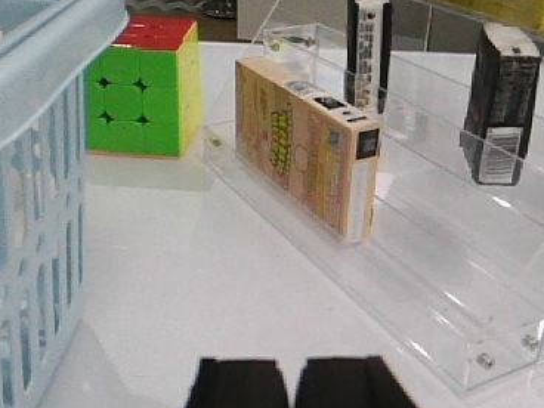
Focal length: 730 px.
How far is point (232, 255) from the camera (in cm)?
47.2
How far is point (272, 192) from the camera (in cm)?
53.8
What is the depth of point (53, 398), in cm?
35.2
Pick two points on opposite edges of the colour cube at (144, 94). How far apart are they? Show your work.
Actual size: about 12.0 cm
Edges: (144, 15), (144, 155)
Size in pixels = 155 - 15 = 140 px
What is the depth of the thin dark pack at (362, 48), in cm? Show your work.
Actual size: about 2.8 cm
Edges: (346, 48), (390, 49)
Size in pixels = sqrt((390 - 346)^2 + (49 - 48)^2) = 44 px
Depth = focal length * actual size / size in pixels = 730 * 2.8 / 44 = 46.5 cm
